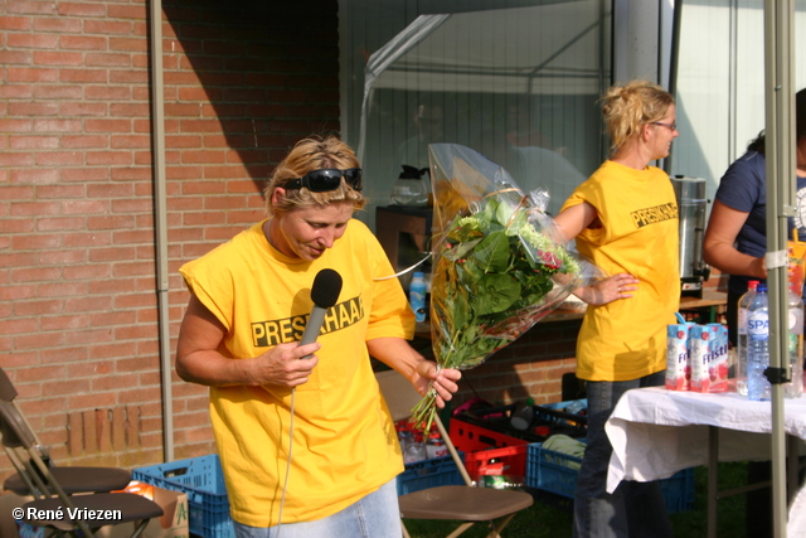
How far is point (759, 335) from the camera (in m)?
3.041
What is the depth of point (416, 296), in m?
5.414
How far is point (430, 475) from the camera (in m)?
4.973
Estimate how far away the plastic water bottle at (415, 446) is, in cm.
520.7
